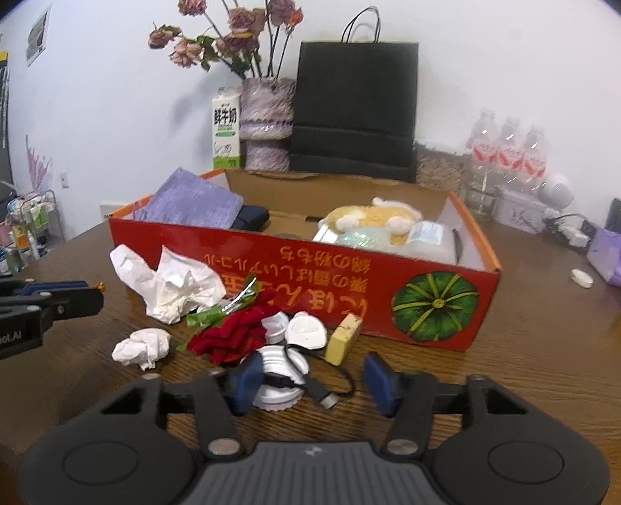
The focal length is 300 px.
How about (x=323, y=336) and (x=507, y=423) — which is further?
(x=323, y=336)

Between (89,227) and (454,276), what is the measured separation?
164.9 centimetres

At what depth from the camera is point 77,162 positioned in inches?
43.97

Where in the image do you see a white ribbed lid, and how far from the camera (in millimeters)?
(279, 393), 153 millimeters

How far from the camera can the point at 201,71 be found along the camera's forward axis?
751 mm

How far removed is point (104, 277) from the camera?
11.20 inches

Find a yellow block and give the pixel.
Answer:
[342, 338]

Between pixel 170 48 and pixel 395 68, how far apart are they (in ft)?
2.409

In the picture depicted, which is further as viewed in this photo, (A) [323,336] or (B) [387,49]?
(B) [387,49]

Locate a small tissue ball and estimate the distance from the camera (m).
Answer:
[141, 348], 0.167 m

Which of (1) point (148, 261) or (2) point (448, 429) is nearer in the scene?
(2) point (448, 429)

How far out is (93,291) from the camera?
16.3cm

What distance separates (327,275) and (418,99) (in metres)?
0.595

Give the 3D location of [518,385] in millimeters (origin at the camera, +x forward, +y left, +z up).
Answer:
(168, -154, -93)

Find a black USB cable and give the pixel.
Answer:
[324, 395]

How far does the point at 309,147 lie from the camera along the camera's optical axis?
63.0 cm

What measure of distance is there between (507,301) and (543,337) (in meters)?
0.062

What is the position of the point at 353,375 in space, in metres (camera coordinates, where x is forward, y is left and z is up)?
(0.184, -0.028, -0.080)

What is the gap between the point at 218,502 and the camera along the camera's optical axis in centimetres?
3.6

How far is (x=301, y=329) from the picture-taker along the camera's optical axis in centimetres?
20.5

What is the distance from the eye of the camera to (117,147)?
98.2 cm

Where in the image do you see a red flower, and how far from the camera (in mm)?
(233, 338), 165 mm
